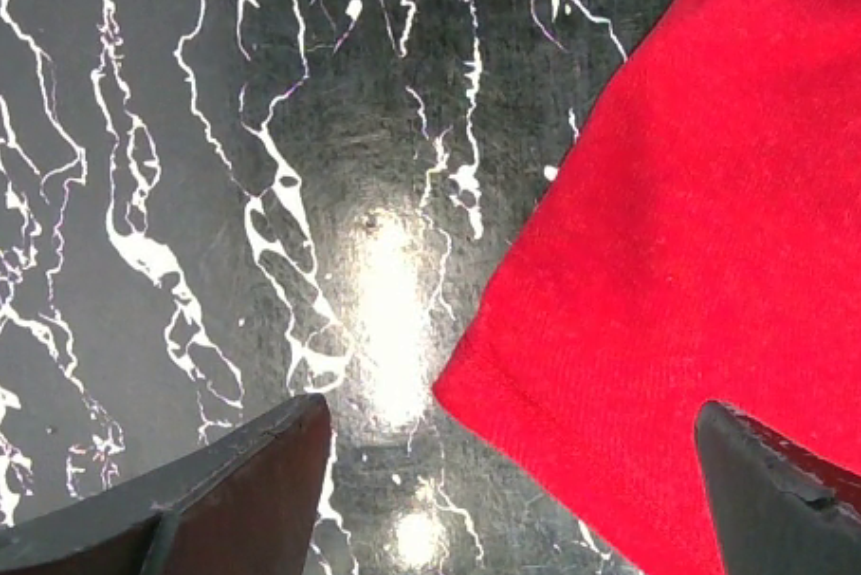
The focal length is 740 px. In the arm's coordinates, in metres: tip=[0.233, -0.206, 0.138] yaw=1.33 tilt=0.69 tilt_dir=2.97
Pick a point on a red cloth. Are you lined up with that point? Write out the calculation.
Red cloth: at (833, 215)
Going straight down, the gripper lands at: (533, 319)
Error right in the picture ≈ 0.103 m
Error up in the picture ≈ 0.041 m
Picture right, in the arm's axes = (cos(yaw), sin(yaw)) = (cos(1.33), sin(1.33)) = (0.238, 0.971)
Picture up, in the arm's axes = (-sin(yaw), cos(yaw)) = (-0.971, 0.238)
Move = error right · picture right + error up · picture up = 0.103 · (0.238, 0.971) + 0.041 · (-0.971, 0.238) = (-0.015, 0.110) m
Goal = tip + move = (0.233, -0.206) + (-0.015, 0.110) = (0.218, -0.096) m
Length of the move = √((-0.015)² + 0.110²) = 0.111 m
Lined up (within 0.02 m)? 0.111 ≥ 0.02, so no
